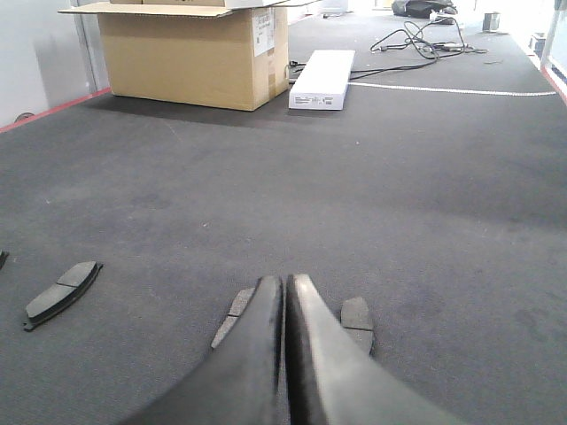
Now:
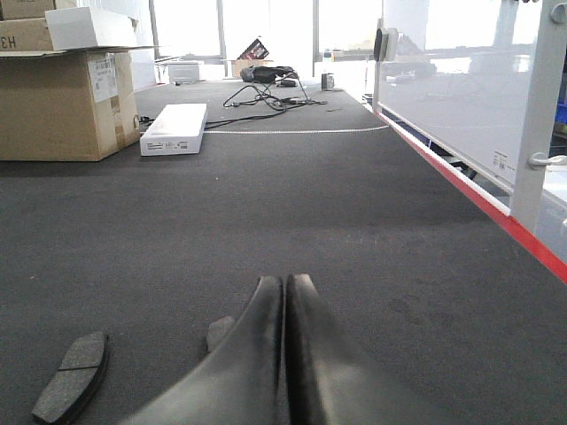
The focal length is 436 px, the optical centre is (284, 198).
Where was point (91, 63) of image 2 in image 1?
[255, 18]
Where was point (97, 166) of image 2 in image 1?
[251, 117]
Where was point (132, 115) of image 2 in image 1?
[284, 65]
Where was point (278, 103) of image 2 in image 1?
[429, 49]
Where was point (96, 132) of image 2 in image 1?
[252, 84]
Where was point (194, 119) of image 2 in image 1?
[340, 72]
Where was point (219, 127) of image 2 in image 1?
[364, 77]
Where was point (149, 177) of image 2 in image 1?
[295, 134]
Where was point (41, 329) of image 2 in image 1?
[213, 274]
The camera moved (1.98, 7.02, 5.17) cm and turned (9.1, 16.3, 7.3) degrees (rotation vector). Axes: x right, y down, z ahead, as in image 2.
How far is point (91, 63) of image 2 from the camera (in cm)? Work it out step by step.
In image 1: (255, 18)
Lens distortion: small
Without the rotation = (255, 18) rotated by (-9.1, -16.3, -7.3) degrees = (110, 99)
Parallax in y = 99 - 63 = 36 px
Pixels from centre = 99 - 198 = -99 px
Depth = (focal length × move down - pixels from centre × move ahead) / parallax = (436 × 7.02 - (-99) × 5.17) / 36 = (3060.72 - (-511.83)) / 36 = 3572.55 / 36 = 99.2 cm
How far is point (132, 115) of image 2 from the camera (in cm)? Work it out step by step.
In image 1: (284, 65)
Lens distortion: small
Without the rotation = (284, 65) rotated by (-9.1, -16.3, -7.3) degrees = (146, 143)
Parallax in y = 143 - 115 = 28 px
Pixels from centre = 143 - 198 = -55 px
Depth = (focal length × move down - pixels from centre × move ahead) / parallax = (436 × 7.02 - (-55) × 5.17) / 28 = (3060.72 - (-284.35)) / 28 = 3345.07 / 28 = 119.5 cm
